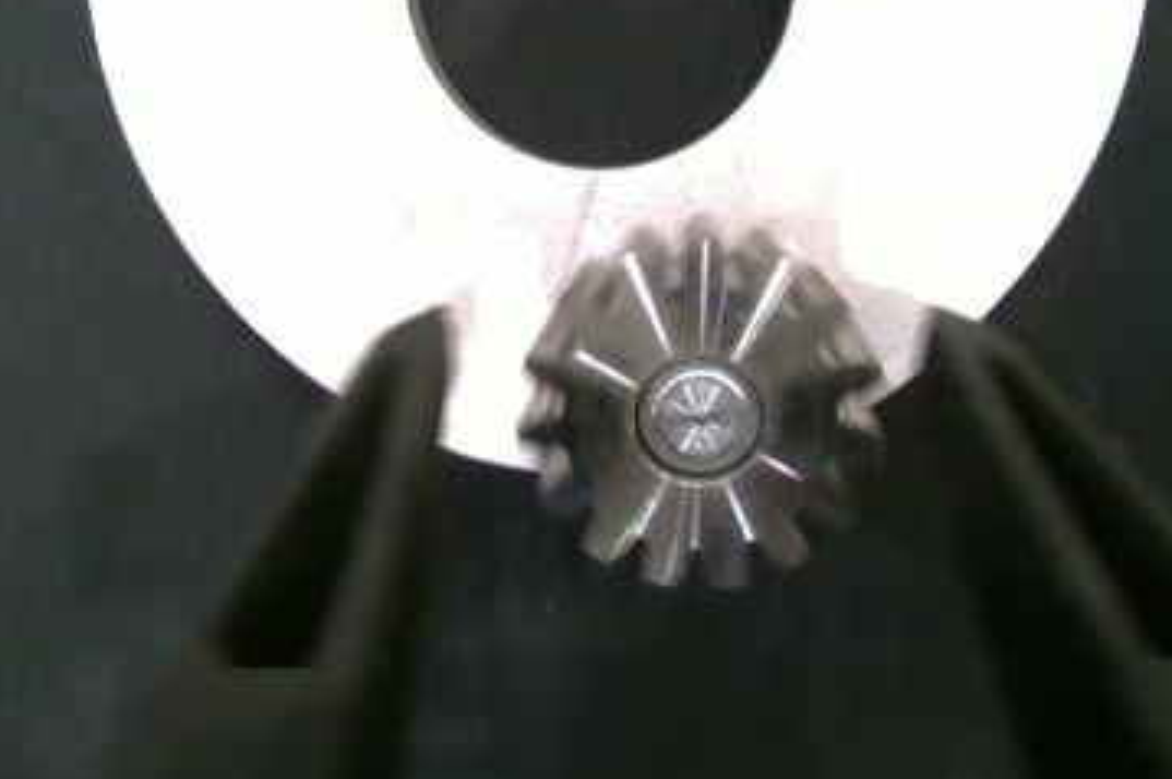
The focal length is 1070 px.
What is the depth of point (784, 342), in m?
0.11
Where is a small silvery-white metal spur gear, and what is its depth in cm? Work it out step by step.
Location: (698, 423)
Endpoints: (694, 562), (710, 226)
Size in pixels = √((710 − 694)² + (562 − 226)²) = 336 px
Physical size ≈ 3.7 cm
Depth = focal length × physical size ÷ size in pixels = 1070 × 3.7 ÷ 336 = 11.8 cm
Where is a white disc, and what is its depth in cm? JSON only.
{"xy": [905, 155], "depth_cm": 13.8}
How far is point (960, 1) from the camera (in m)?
0.13
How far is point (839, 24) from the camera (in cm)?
13.6
